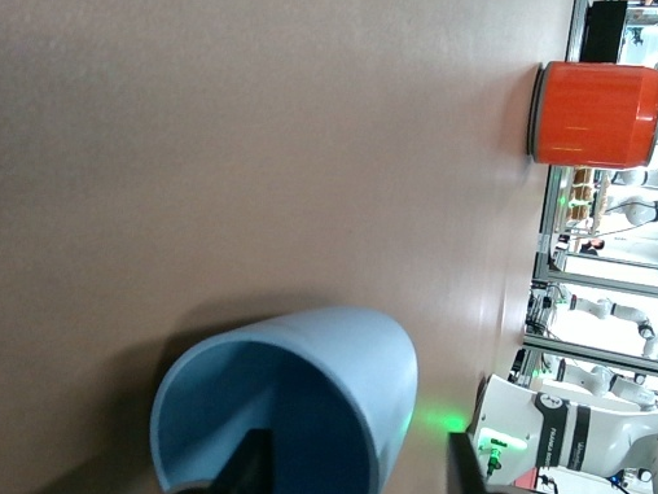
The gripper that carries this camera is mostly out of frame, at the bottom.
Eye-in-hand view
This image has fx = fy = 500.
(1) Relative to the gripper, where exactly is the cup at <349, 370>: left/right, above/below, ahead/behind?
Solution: 0 centimeters to the left, 4 centimeters up and 1 centimeter back to get there.
